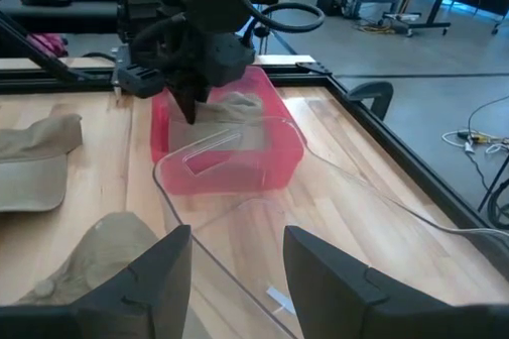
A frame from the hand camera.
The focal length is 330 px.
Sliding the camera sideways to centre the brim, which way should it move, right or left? left
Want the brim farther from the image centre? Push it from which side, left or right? right
